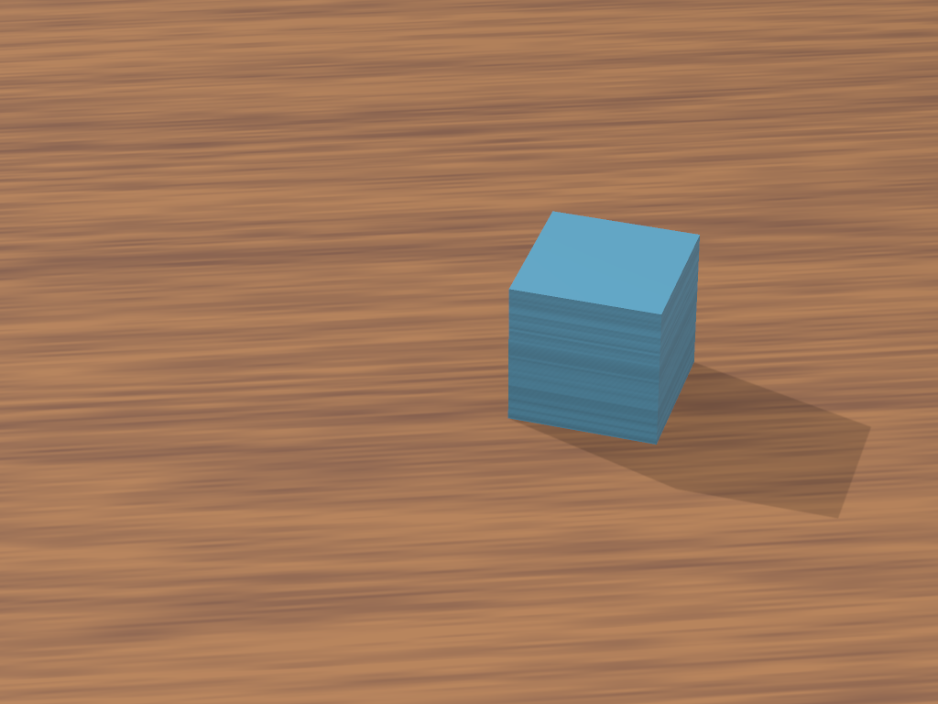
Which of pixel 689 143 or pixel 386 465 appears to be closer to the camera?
pixel 386 465

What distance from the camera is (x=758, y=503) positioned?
2.377 ft

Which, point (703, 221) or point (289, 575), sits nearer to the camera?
point (289, 575)

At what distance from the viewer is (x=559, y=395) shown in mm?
745

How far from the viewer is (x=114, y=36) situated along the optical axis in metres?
0.914

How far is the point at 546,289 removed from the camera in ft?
2.404

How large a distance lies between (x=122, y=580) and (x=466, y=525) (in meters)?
0.079

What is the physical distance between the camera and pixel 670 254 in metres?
0.745

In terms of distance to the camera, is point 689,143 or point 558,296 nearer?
point 558,296

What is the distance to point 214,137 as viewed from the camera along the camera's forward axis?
86.5cm

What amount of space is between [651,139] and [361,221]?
89mm

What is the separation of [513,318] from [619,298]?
0.026 m

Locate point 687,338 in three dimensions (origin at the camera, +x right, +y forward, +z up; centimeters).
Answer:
(5.2, 75.9, 0.3)

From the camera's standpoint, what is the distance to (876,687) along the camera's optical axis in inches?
26.38

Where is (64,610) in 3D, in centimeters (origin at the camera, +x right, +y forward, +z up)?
(-8.9, 69.2, -5.6)

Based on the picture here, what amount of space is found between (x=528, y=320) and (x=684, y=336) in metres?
0.043

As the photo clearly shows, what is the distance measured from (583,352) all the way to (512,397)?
24 millimetres

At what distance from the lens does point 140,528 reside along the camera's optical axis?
0.717 metres

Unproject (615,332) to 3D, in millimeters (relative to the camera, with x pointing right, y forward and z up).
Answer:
(34, 730, 5)

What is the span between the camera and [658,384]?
73.5 centimetres

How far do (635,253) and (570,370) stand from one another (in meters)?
0.032
